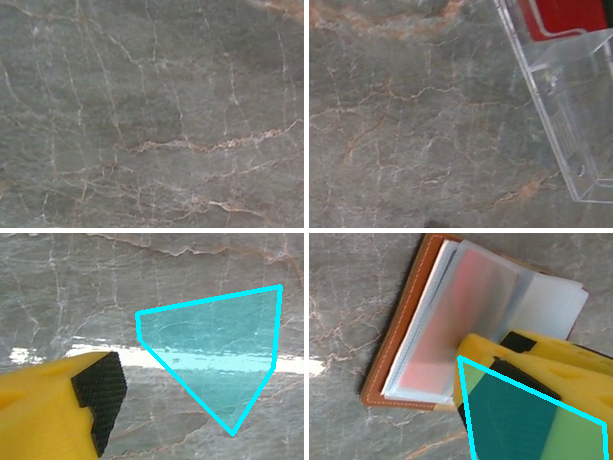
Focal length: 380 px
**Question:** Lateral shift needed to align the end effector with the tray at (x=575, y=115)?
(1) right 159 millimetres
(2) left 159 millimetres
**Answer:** (1)

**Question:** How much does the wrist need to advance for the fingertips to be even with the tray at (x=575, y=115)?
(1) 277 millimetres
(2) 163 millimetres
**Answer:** (2)

